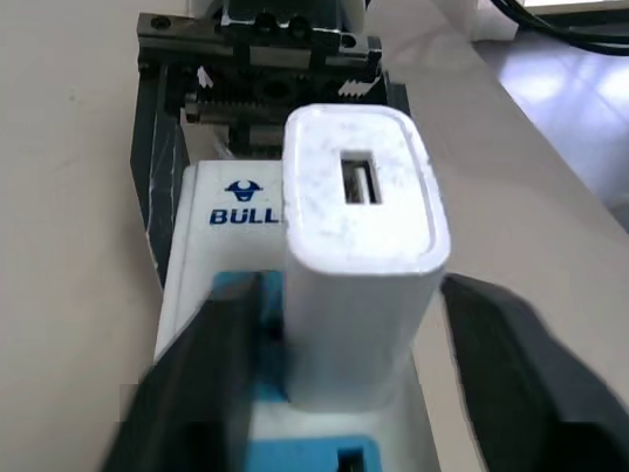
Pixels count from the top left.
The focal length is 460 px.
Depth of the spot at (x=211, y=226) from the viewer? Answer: 123 mm from the camera.
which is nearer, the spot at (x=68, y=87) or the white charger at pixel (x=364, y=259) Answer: The white charger at pixel (x=364, y=259), I think.
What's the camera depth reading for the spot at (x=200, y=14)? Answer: About 161 mm.
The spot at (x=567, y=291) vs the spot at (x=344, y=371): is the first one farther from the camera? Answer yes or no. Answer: Yes
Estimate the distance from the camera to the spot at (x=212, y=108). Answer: That's 154 mm.
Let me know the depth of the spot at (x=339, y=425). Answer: 94 mm, roughly.
